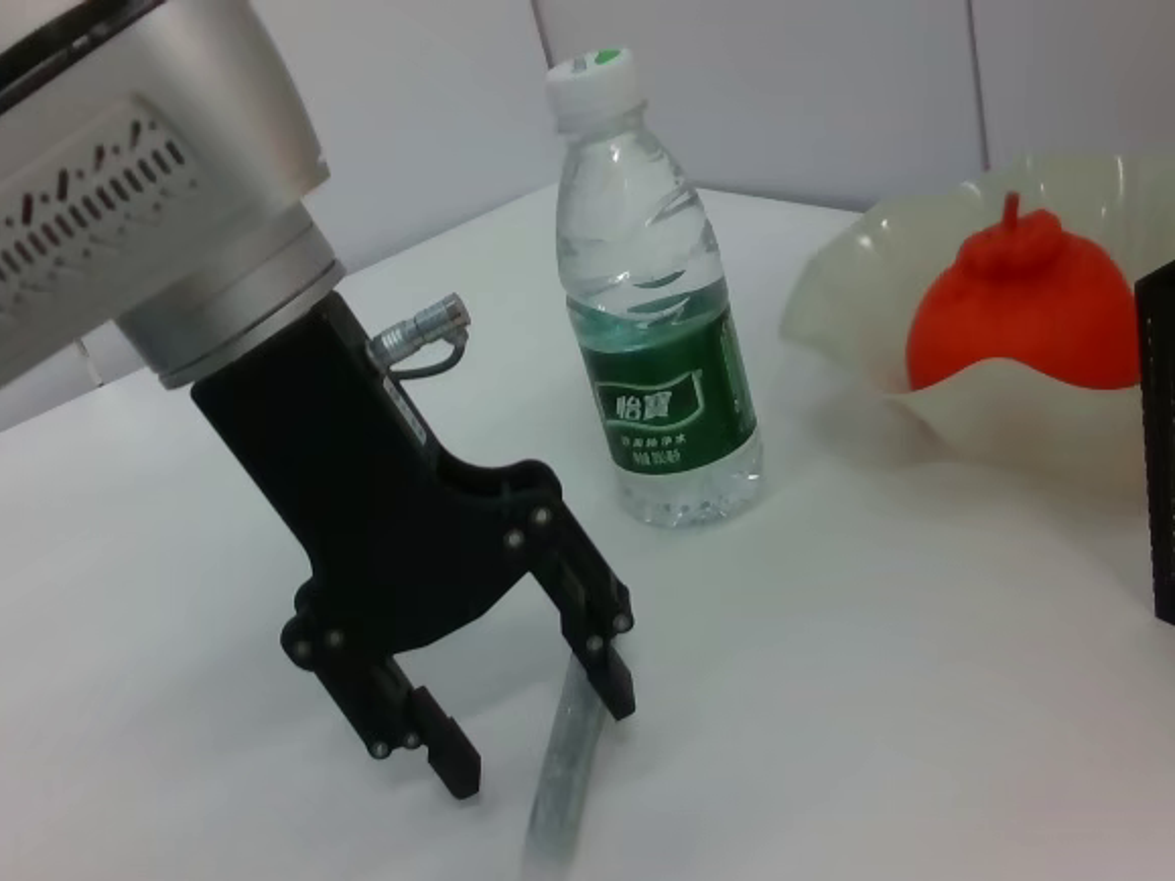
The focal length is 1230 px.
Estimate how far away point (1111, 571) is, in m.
0.393
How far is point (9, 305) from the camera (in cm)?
25.0
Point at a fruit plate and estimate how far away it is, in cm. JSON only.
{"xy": [1001, 415], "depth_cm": 42.4}
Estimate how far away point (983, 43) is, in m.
0.607
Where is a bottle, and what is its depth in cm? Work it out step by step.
Position in the image: (640, 268)
Endpoints: (588, 56), (704, 523)
Apparent size = sqrt((704 - 588)**2 + (523 - 56)**2) = 481 px
Real size ~ 17.7 cm
Distance from the camera = focal length * real size / apparent size = 1230 * 17.7 / 481 = 45.3 cm
